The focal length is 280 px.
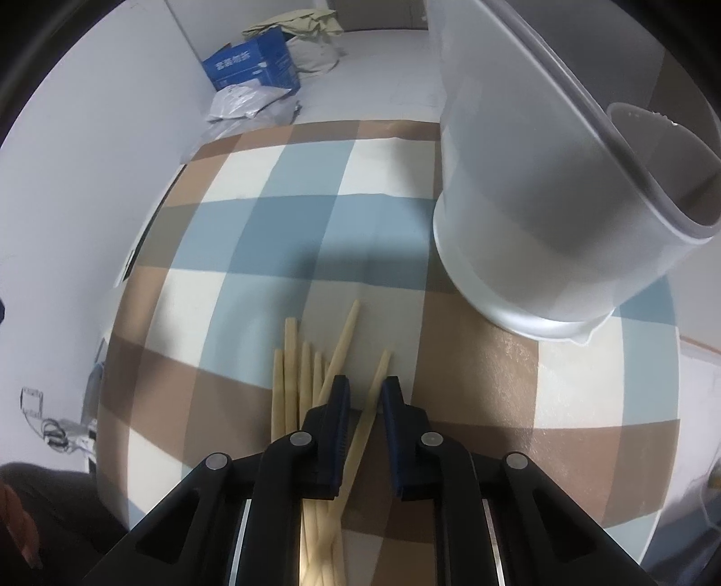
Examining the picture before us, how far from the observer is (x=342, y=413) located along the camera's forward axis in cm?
9.4

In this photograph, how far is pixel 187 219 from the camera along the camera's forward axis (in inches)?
7.28

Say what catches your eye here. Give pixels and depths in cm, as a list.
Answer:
- checked tablecloth (270, 235): 16.4 cm
- white divided utensil holder (540, 202): 5.4 cm

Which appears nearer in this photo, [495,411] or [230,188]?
[495,411]

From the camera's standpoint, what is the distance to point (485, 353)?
0.401 ft

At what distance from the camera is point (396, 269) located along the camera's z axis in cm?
14.3

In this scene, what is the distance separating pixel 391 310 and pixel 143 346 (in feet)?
0.583

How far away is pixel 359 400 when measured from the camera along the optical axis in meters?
0.124

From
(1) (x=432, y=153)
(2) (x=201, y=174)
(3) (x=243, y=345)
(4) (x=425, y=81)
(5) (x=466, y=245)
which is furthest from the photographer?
(4) (x=425, y=81)

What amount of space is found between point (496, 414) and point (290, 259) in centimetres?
13.7

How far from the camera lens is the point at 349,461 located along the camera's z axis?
11.4 cm

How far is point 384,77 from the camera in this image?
3.032 feet

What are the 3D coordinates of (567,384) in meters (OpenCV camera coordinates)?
(0.100, 0.036, 0.109)

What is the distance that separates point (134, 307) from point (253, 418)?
0.146m

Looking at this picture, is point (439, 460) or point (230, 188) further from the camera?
point (230, 188)

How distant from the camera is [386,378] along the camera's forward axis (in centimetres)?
11.8

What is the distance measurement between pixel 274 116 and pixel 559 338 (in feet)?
3.482

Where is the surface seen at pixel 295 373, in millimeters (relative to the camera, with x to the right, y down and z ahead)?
(-35, 30, 131)
